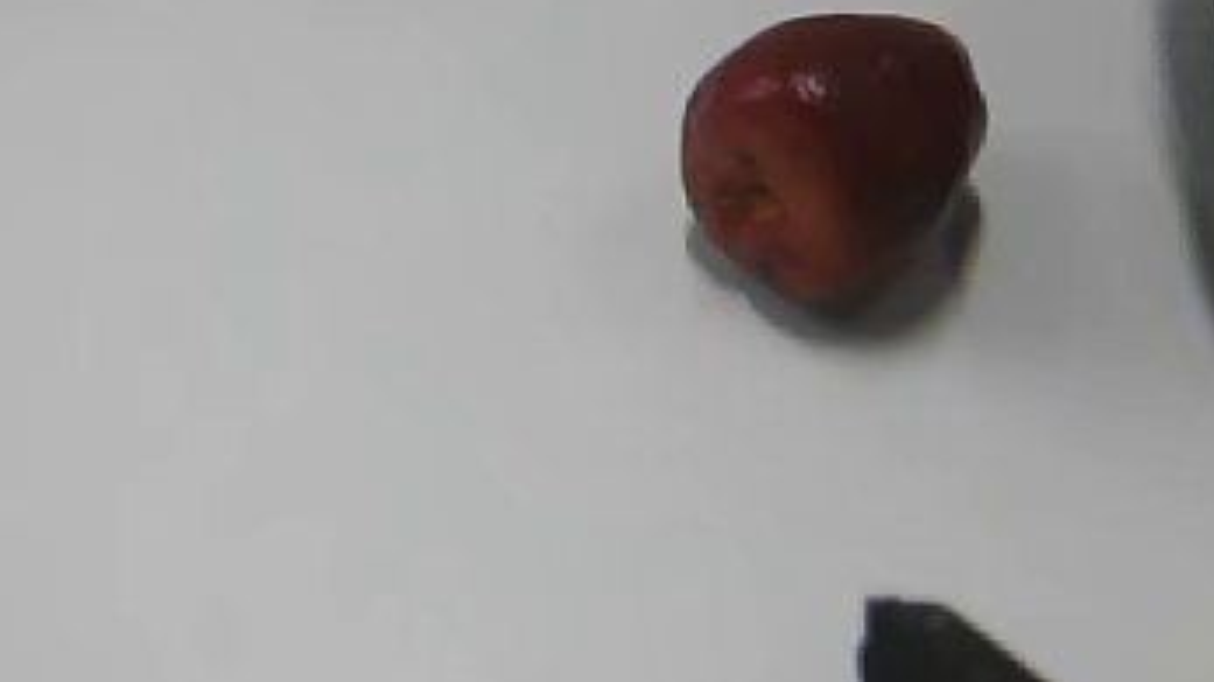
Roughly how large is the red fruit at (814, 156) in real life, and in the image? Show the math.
True size ≈ 7.5 cm
Opposite edges: (740, 260), (913, 18)
Size in pixels = √((913 - 740)² + (260 - 18)²) = 297 px
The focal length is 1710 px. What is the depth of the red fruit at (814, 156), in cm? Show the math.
Distance from the camera = focal length · true size / size in pixels = 1710 · 7.5 / 297 = 43.2 cm
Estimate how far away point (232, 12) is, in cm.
57.7
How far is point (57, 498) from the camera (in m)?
0.440
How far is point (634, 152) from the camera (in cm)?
51.4
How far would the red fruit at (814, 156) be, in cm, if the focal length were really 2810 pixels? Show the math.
Distance from the camera = focal length · true size / size in pixels = 2810 · 7.5 / 297 = 71.0 cm
